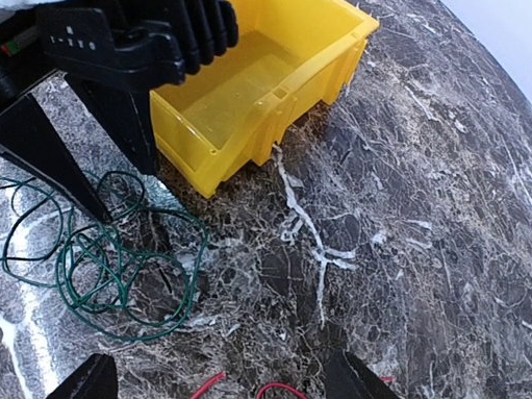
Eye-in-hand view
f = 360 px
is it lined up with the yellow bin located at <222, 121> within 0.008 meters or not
No
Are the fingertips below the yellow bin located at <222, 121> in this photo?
Yes
